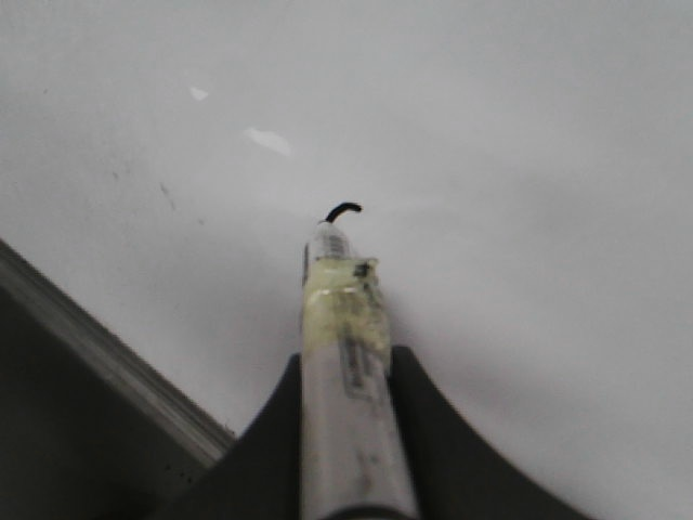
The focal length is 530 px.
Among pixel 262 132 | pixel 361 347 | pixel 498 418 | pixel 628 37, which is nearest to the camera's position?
pixel 361 347

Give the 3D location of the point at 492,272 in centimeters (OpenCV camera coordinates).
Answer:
(4.4, 0.7, 16.5)

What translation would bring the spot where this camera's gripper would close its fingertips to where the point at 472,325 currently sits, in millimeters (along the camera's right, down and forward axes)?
(38, -7, 52)

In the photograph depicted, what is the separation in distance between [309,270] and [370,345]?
0.031 metres

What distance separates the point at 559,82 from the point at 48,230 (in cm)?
21.7

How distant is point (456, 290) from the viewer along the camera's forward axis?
17.0 cm

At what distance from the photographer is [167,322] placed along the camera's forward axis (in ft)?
0.717

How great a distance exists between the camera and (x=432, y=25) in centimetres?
16.5

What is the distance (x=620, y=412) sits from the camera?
0.155 metres

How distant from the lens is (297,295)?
0.193 metres

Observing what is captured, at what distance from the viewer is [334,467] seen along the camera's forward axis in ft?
0.246

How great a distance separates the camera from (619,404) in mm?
155

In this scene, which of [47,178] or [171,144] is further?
[47,178]

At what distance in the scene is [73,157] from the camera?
22.9cm

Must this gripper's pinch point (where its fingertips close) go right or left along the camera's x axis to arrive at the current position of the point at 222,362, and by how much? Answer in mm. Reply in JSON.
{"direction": "left", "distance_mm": 51}

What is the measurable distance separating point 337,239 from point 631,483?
0.378 ft

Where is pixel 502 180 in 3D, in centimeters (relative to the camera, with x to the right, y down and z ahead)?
(4.6, -2.1, 16.1)

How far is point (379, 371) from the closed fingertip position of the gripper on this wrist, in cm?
2.5

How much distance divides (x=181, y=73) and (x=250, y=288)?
0.086 meters

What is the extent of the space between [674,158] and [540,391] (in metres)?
0.076

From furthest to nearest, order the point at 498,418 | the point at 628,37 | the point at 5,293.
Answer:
the point at 5,293 > the point at 498,418 > the point at 628,37

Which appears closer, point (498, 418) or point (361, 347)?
point (361, 347)

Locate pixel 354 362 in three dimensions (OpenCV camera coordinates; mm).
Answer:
(1, 20, 93)

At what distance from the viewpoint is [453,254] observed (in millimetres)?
169

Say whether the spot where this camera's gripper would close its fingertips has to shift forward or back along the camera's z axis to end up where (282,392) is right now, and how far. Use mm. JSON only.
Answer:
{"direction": "back", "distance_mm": 23}

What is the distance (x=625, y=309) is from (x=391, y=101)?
0.094 metres

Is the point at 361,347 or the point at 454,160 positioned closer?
the point at 361,347
